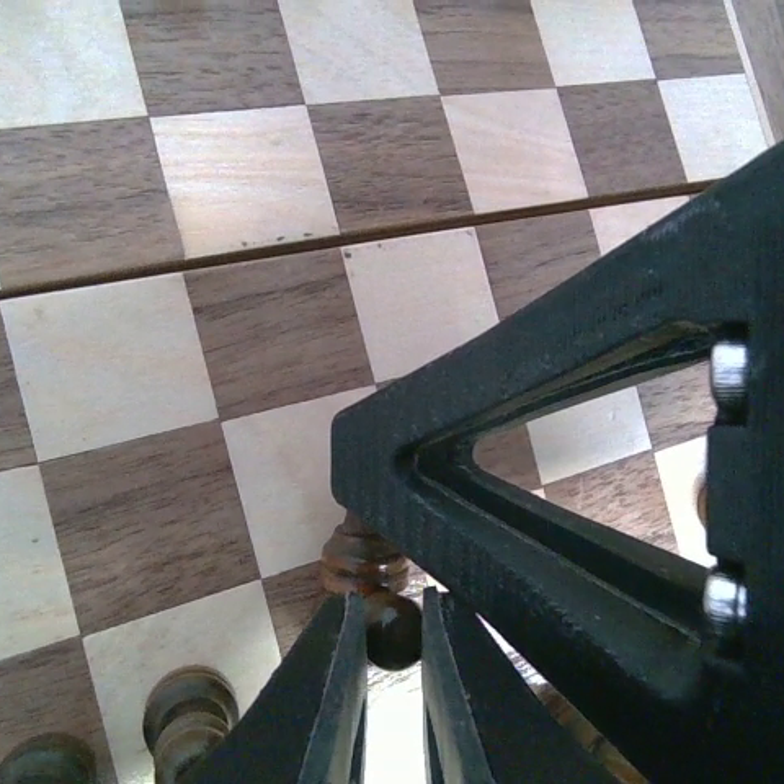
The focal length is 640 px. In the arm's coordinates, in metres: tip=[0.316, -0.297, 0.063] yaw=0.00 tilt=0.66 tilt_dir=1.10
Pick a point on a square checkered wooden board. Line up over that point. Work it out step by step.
Square checkered wooden board: at (51, 146)
Where the gripper would land: (392, 629)
Error right in the image ≈ -0.055 m
Error up in the image ≈ 0.082 m
Image right, in the arm's axes = (cos(yaw), sin(yaw)) = (cos(0.00), sin(0.00)) = (1.000, 0.000)
Image up, in the arm's axes = (-sin(yaw), cos(yaw)) = (0.000, 1.000)
Move = error right · image right + error up · image up = -0.055 · (1.000, 0.000) + 0.082 · (0.000, 1.000) = (-0.055, 0.082) m
New position = tip + move = (0.316, -0.297) + (-0.055, 0.082) = (0.261, -0.215) m
Distance to move = √((-0.055)² + 0.082²) = 0.099 m
Already lined up (within 0.02 m)? 0.099 ≥ 0.02, so no
